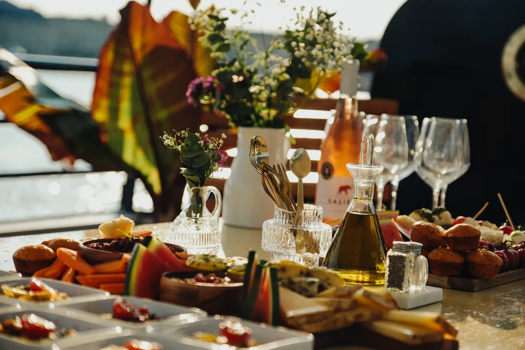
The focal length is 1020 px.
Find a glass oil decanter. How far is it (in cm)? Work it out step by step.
Position in the image: (359, 228)
Edge pixels: (356, 283), (367, 132)
Size in the image = √((367 - 356)² + (283 - 132)²) = 151 px
Real size ≈ 23.4 cm
Distance = focal length × real size / size in the image = 1020 × 23.4 / 151 = 158.1 cm
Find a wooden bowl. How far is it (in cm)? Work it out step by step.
Position in the image: (106, 255)
Edge pixels: (78, 252), (185, 250)
Size in the image = √((185 - 78)² + (252 - 250)²) = 107 px
Real size ≈ 15.4 cm
Distance = focal length × real size / size in the image = 1020 × 15.4 / 107 = 146.8 cm
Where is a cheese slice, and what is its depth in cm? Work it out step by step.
Position in the image: (406, 332)
Edge pixels: (364, 325), (442, 338)
Size in the image = √((442 - 364)² + (338 - 325)²) = 79 px
Real size ≈ 10.0 cm
Distance = focal length × real size / size in the image = 1020 × 10.0 / 79 = 129.1 cm
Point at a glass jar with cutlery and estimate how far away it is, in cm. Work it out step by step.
Position in the image: (289, 214)
Edge pixels: (258, 135), (309, 265)
Size in the image = √((309 - 258)² + (265 - 135)²) = 140 px
Real size ≈ 22.9 cm
Distance = focal length × real size / size in the image = 1020 × 22.9 / 140 = 166.8 cm
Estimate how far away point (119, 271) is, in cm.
145.7
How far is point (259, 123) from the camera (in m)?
2.18
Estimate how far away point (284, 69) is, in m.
2.12
